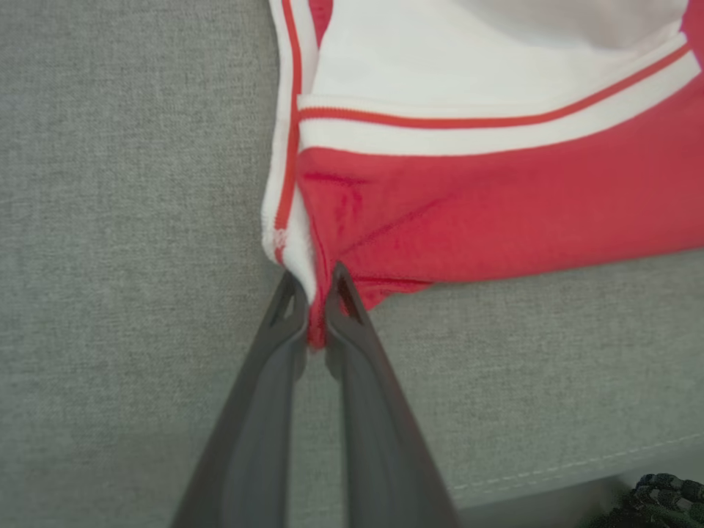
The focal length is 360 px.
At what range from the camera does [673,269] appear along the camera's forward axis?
0.148 meters

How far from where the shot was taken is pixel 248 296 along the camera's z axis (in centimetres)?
11.6

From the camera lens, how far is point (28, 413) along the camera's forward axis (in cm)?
10.1

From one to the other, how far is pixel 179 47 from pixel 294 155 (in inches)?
2.39

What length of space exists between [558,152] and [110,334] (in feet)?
0.546

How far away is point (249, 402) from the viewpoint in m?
0.061

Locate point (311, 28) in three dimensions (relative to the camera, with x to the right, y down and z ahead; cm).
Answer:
(-1.4, -8.5, 12.5)

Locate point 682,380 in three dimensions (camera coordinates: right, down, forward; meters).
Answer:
(0.130, 0.046, 0.154)

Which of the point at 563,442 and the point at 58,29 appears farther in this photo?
the point at 563,442

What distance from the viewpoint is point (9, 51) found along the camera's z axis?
107 millimetres

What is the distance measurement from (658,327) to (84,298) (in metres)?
0.208

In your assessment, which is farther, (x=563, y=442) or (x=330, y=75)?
(x=563, y=442)

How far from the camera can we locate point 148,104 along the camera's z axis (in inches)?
4.48

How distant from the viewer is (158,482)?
11.2 centimetres

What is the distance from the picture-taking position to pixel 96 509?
10.8cm

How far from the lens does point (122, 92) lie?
11.3 cm

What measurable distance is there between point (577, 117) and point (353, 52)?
86 millimetres

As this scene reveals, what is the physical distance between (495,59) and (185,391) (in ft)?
0.535

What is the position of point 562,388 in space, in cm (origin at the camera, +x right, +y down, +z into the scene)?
(7.7, 4.6, 14.1)
